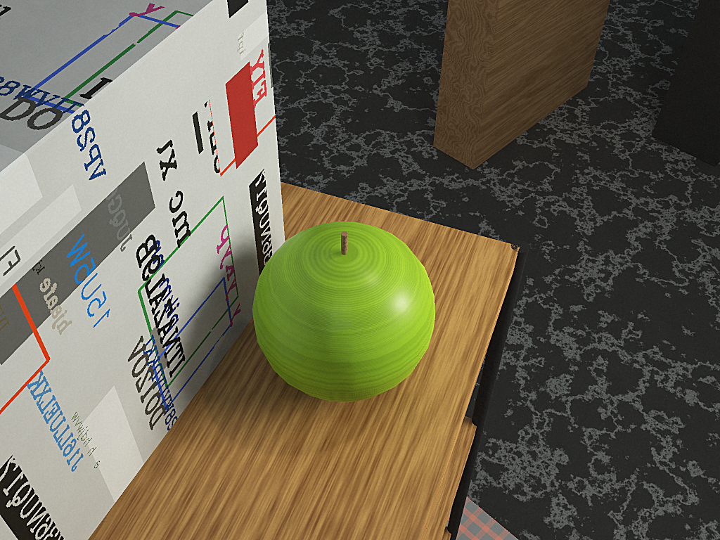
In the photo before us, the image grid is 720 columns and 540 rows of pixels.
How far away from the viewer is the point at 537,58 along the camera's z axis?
2.021m

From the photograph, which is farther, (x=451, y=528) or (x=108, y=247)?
(x=451, y=528)

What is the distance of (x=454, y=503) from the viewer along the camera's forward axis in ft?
1.987

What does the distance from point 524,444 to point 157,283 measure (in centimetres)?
135.8

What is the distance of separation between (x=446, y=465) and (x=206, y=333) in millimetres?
114

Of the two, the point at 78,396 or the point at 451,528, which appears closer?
the point at 78,396

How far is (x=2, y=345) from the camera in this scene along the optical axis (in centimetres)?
21.2

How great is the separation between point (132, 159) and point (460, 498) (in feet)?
1.442

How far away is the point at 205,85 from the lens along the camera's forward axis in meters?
0.261

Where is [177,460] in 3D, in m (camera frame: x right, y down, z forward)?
(-0.074, 0.077, 0.314)

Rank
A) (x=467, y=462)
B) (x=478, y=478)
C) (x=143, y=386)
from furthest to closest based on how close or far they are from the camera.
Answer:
(x=478, y=478) → (x=467, y=462) → (x=143, y=386)

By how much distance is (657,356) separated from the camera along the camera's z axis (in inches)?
66.14

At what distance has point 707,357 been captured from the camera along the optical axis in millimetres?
1681

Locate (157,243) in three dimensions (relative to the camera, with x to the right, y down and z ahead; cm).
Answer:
(-6.9, -0.9, 26.6)

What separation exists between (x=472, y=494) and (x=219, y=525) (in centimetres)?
123.3

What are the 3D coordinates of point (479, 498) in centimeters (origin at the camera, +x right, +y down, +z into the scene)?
(22.2, 42.5, 145.1)

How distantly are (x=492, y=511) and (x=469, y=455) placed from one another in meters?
0.955

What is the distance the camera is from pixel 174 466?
1.024 ft

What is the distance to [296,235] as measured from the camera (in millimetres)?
317

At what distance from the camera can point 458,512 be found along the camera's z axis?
613mm

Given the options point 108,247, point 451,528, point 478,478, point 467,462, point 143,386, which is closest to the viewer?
point 108,247

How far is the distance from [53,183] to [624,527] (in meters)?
1.420
